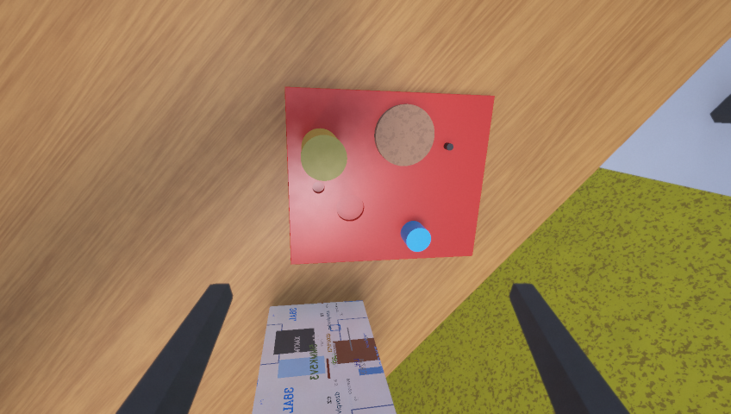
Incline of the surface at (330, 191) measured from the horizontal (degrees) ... 0°
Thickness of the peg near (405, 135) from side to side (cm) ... 5 cm
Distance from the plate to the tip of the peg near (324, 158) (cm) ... 6 cm
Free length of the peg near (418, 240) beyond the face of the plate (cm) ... 2 cm
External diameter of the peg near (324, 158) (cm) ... 3 cm
